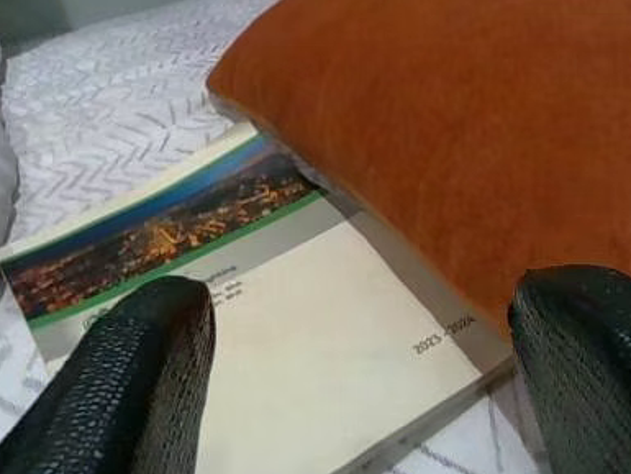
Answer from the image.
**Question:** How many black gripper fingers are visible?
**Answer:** Two fingers

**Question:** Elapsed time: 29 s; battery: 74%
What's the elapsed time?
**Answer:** 29 s

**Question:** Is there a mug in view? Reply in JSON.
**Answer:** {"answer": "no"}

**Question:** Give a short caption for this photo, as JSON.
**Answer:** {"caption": "A book partly under an orange cushion on a patterned white cloth"}

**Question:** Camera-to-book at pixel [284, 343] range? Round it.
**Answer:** Roughly 32 cm from the viewpoint.

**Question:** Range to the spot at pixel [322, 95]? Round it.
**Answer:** Roughly 42 cm from the viewpoint.

